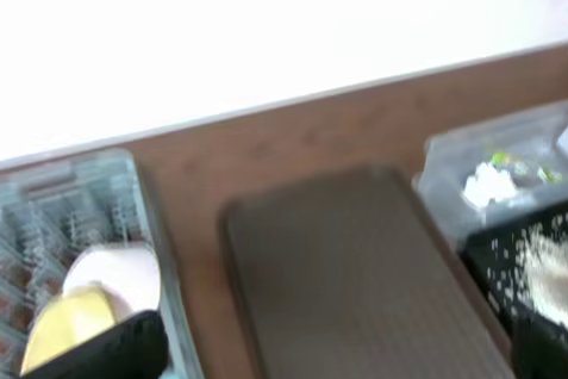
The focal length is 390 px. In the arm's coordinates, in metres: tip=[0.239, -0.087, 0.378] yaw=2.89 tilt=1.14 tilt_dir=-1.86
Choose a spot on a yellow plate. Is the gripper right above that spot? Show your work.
Yellow plate: pixel (66, 330)
Going straight down, the gripper lands: below the picture
Gap right in the picture ≈ -0.200 m
Gap up in the picture ≈ 0.077 m
Picture right, in the arm's axes = (cos(yaw), sin(yaw)) = (cos(2.89), sin(2.89)) = (-0.969, 0.249)
Picture up, in the arm's axes = (-sin(yaw), cos(yaw)) = (-0.249, -0.969)
Move = gap right × picture right + gap up × picture up = -0.200 × (-0.969, 0.249) + 0.077 × (-0.249, -0.969) = (0.175, -0.124) m
Goal = tip + move = (0.239, -0.087) + (0.175, -0.124) = (0.414, -0.211) m
Length of the move = √(0.175² + (-0.124)²) = 0.214 m
Lined up (within 0.02 m)? 0.214 ≥ 0.02, so no
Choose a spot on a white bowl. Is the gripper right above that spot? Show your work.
White bowl: pixel (113, 273)
Going straight down, the gripper lands: below the picture
Gap right in the picture ≈ -0.195 m
Gap up in the picture ≈ 0.143 m
Picture right, in the arm's axes = (cos(yaw), sin(yaw)) = (cos(2.89), sin(2.89)) = (-0.969, 0.249)
Picture up, in the arm's axes = (-sin(yaw), cos(yaw)) = (-0.249, -0.969)
Move = gap right × picture right + gap up × picture up = -0.195 × (-0.969, 0.249) + 0.143 × (-0.249, -0.969) = (0.153, -0.187) m
Goal = tip + move = (0.239, -0.087) + (0.153, -0.187) = (0.392, -0.274) m
Length of the move = √(0.153² + (-0.187)²) = 0.242 m
Lined up (within 0.02 m)? 0.242 ≥ 0.02, so no
